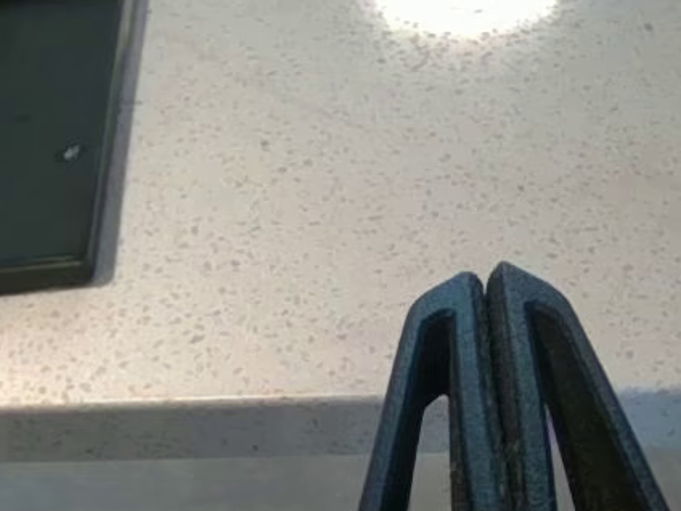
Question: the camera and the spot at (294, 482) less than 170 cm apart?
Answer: yes

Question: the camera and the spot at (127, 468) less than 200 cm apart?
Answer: yes

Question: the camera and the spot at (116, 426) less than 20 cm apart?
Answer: no

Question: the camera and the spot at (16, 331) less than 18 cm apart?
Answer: no

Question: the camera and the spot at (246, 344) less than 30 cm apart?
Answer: no

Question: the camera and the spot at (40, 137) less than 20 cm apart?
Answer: no

